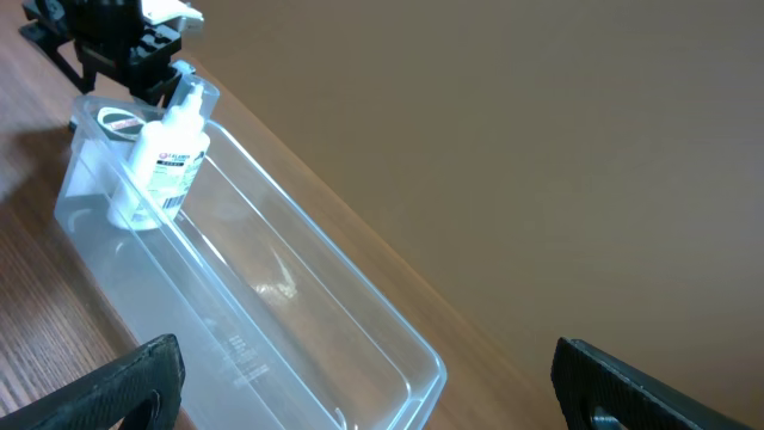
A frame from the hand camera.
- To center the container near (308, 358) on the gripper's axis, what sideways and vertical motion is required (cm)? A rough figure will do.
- left 6 cm, then down 19 cm
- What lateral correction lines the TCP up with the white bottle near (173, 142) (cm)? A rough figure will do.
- left 16 cm
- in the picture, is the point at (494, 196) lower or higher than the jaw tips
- higher
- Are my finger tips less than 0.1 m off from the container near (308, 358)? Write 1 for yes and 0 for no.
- 0
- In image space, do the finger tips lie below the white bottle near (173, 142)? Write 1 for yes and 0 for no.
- 1
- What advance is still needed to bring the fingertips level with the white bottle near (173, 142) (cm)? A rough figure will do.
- 23 cm
